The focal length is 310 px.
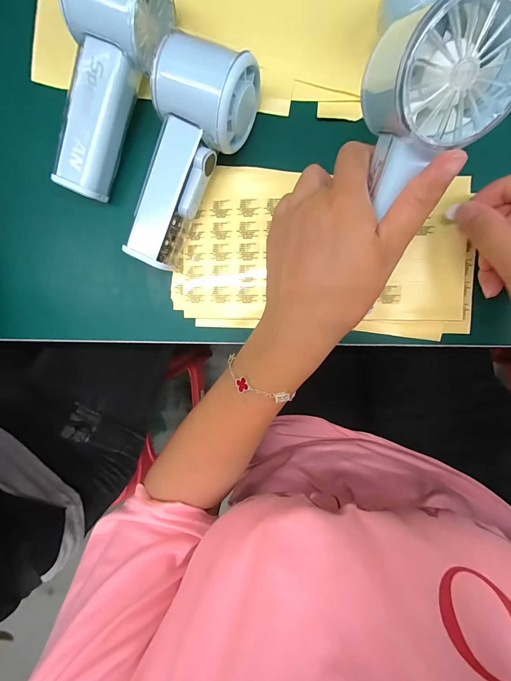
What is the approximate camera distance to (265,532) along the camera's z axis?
20.2 cm

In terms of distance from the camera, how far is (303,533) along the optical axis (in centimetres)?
20.0

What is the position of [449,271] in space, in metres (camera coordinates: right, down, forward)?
(0.146, -0.052, 0.232)

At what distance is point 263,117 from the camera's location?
24.1 cm

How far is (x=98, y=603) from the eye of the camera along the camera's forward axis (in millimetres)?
194

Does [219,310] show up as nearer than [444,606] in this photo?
No

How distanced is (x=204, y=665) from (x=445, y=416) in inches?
15.40

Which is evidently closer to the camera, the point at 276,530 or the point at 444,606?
the point at 444,606

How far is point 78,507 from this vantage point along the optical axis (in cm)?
42.8

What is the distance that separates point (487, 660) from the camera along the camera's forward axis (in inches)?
5.46

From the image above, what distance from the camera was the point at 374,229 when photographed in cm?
16.0

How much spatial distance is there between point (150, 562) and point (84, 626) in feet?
0.152

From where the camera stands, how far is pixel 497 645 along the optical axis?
141mm

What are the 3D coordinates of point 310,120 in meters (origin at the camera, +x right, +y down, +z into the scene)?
(0.043, -0.171, 0.239)

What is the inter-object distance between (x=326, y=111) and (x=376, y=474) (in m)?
0.336

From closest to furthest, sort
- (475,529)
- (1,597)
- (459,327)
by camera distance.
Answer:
(475,529), (459,327), (1,597)

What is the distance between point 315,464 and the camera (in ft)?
1.130

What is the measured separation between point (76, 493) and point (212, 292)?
0.377 meters

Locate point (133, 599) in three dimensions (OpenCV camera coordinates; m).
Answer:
(-0.078, 0.165, 0.197)

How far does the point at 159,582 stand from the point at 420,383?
386 mm

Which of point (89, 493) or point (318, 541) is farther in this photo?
point (89, 493)

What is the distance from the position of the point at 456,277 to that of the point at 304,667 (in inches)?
10.12

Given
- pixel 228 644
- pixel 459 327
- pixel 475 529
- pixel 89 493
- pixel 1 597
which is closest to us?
pixel 228 644
